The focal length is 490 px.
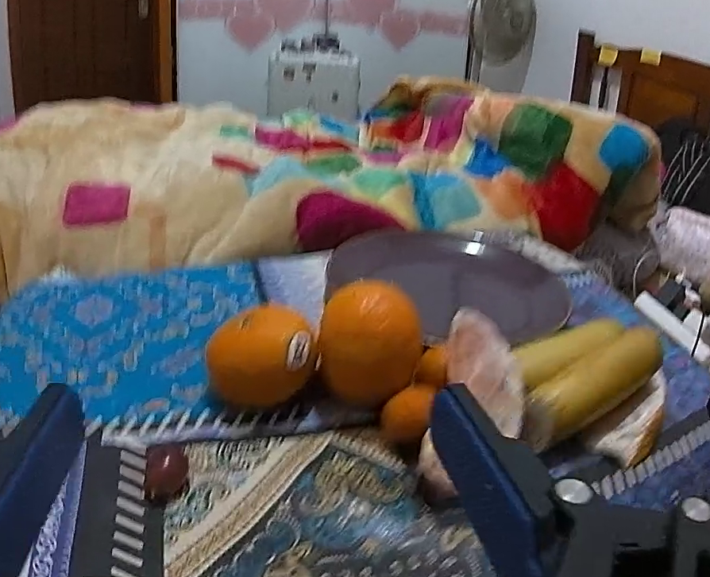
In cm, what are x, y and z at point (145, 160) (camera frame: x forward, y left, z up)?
(68.2, 31.7, 19.6)

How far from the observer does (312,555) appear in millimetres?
184

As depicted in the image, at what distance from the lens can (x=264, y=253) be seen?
571mm

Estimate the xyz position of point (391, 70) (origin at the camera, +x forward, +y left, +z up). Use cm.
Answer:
(215.6, -20.3, 102.1)

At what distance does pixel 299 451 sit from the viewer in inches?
9.33

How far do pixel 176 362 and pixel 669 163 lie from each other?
1367 millimetres

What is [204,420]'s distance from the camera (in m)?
0.248

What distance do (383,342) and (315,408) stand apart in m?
0.059

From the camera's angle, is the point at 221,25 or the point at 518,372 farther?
the point at 221,25

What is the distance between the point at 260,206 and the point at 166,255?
0.427ft

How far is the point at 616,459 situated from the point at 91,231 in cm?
58.9

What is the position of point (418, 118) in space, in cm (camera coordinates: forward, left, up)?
(116.3, -17.0, 41.6)

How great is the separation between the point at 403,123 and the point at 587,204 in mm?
632

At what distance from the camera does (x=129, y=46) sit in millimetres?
2187

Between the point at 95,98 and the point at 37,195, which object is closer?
the point at 37,195

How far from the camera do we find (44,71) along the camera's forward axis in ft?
6.842

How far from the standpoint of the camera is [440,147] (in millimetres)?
1034

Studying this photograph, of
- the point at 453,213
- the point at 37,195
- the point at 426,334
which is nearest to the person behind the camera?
the point at 426,334

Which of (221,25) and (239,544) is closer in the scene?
(239,544)

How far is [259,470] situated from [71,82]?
2735 millimetres

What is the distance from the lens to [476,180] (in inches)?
30.72

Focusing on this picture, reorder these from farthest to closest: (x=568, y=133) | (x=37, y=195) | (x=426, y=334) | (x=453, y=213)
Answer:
(x=568, y=133) → (x=453, y=213) → (x=37, y=195) → (x=426, y=334)

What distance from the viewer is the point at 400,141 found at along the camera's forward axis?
1.189m
